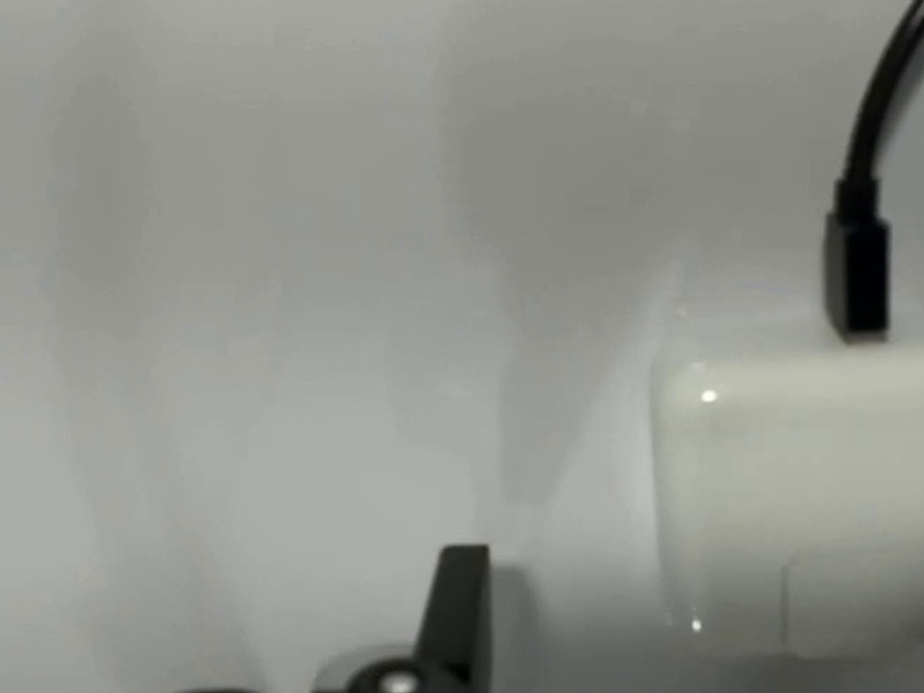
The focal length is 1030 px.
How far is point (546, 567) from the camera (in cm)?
18.3
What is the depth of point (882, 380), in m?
0.141
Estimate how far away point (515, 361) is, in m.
0.169
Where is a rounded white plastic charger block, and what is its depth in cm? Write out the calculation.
Pixel: (822, 498)
Endpoints: (816, 348), (827, 659)
Size in pixels = sqrt((827 - 816)^2 + (659 - 348)^2) = 311 px
Real size ≈ 4.7 cm
Distance from the camera = focal length * real size / size in pixels = 1030 * 4.7 / 311 = 15.6 cm
